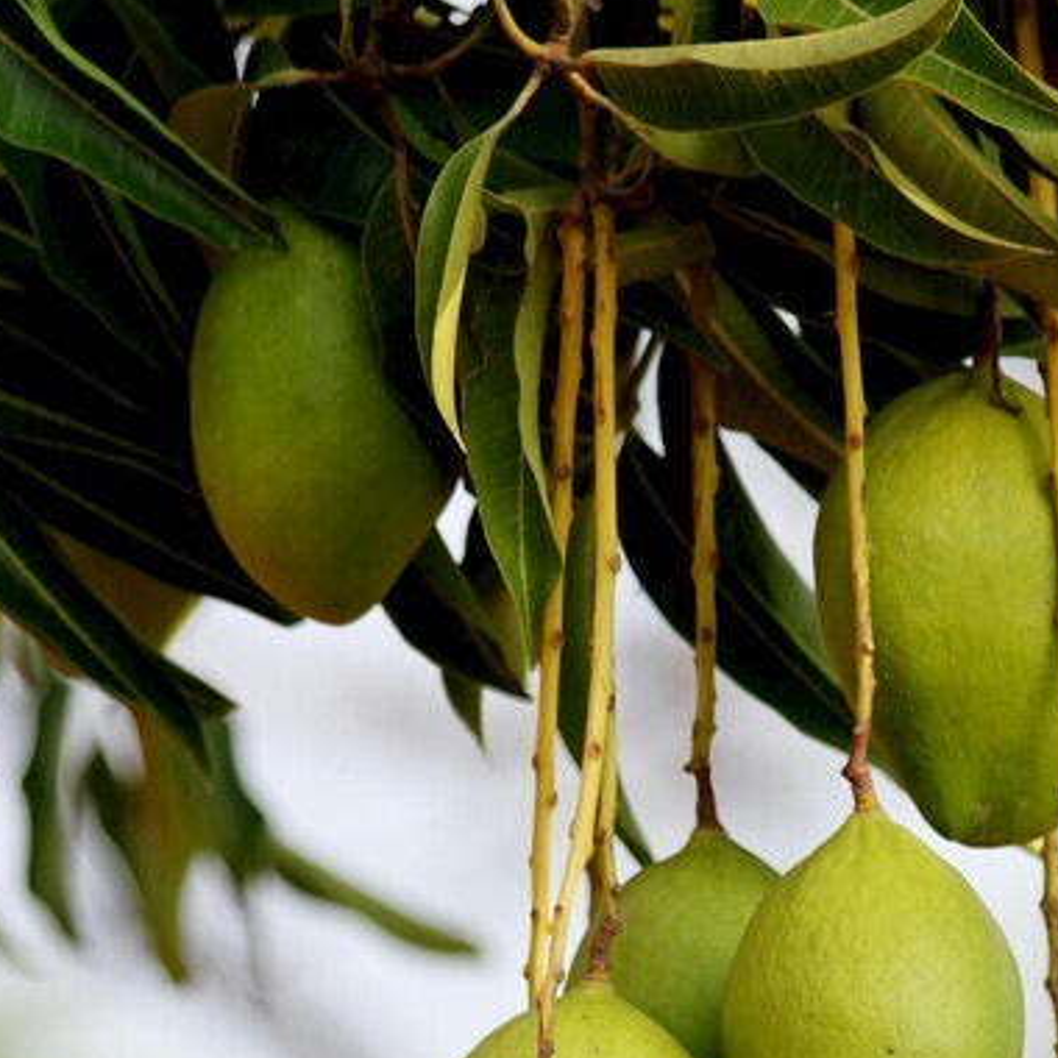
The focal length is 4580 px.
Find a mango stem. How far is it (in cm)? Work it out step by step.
Position in the image: (856, 494)
Edges: (839, 221), (867, 808)
Size in pixels = sqrt((867 - 839)^2 + (808 - 221)^2) = 588 px
True size ≈ 11.9 cm
Distance from the camera = focal length * true size / size in pixels = 4580 * 11.9 / 588 = 92.7 cm
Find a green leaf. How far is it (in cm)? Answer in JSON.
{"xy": [57, 96], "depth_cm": 95.2}
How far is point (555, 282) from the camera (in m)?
0.955
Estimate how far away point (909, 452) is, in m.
0.950
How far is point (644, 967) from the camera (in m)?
0.949
